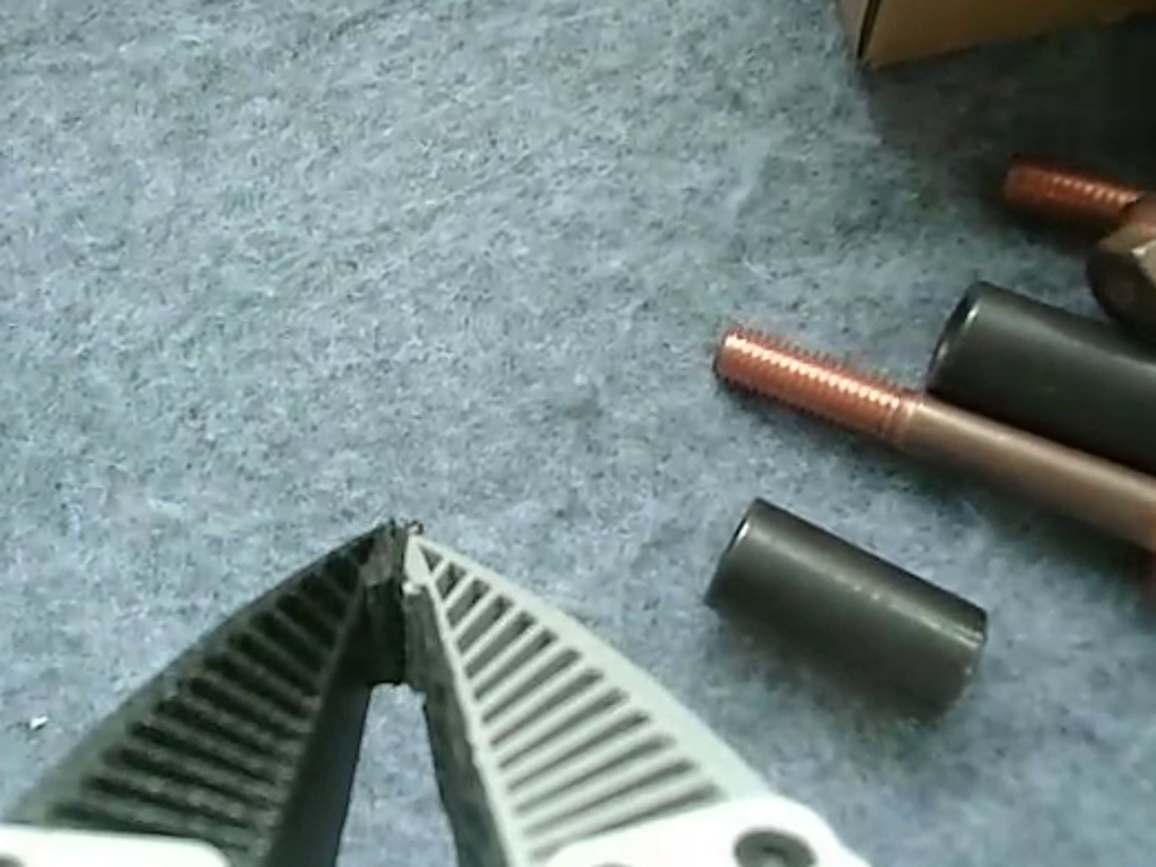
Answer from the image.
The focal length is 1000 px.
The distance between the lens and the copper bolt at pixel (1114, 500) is 13.8 cm.
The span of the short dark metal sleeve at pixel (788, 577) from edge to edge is 1.6 cm.
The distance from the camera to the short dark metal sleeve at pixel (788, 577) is 14.0 cm.
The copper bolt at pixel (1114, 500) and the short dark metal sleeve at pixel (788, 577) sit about 4.6 cm from each other.
